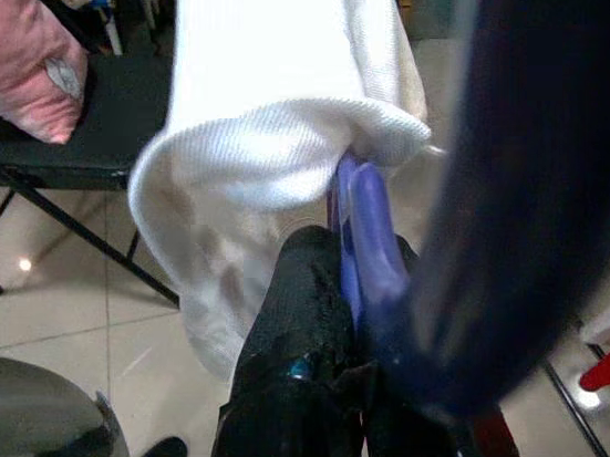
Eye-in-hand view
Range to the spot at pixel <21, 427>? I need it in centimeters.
Around 41.2 centimeters
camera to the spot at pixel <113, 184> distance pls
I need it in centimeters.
Around 74.2 centimeters
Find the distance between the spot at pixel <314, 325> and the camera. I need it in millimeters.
Around 63 millimeters
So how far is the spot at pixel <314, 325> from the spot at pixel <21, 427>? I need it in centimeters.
Around 46.6 centimeters
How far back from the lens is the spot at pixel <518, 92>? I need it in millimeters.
Around 62 millimeters
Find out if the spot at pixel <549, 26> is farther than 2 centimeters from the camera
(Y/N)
Y
